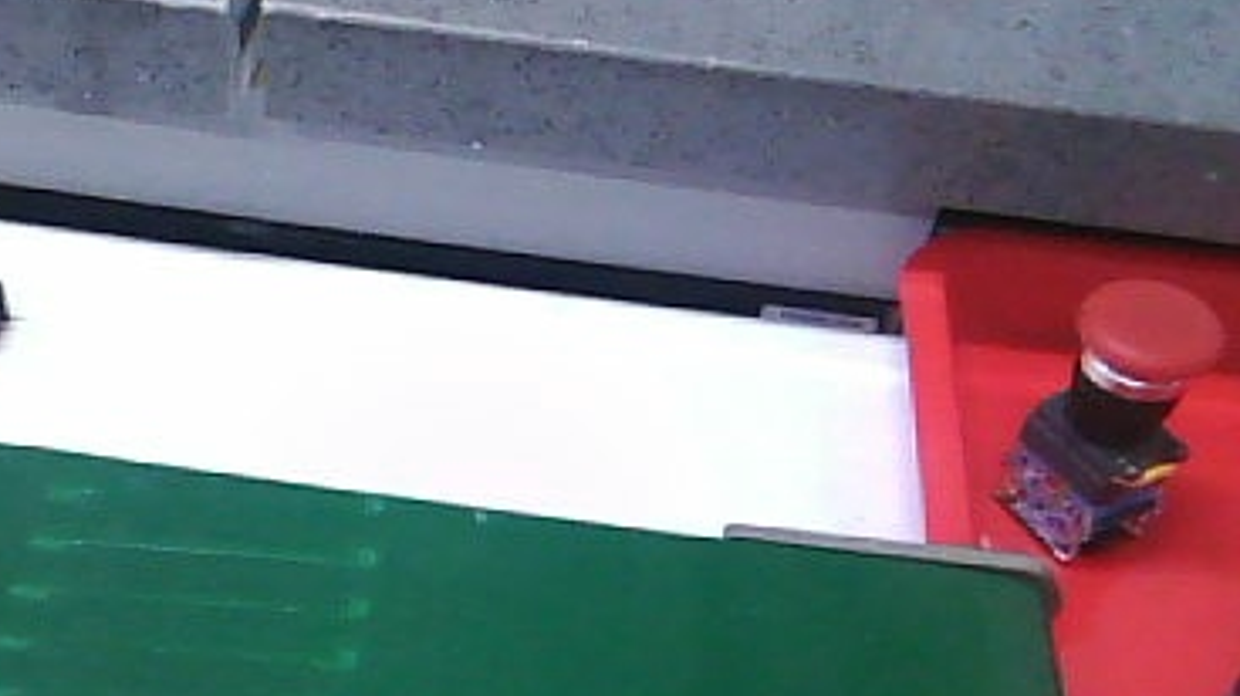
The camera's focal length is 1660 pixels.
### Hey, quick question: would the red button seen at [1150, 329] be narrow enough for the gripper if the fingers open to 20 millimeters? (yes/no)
no

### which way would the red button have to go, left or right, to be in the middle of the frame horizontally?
left

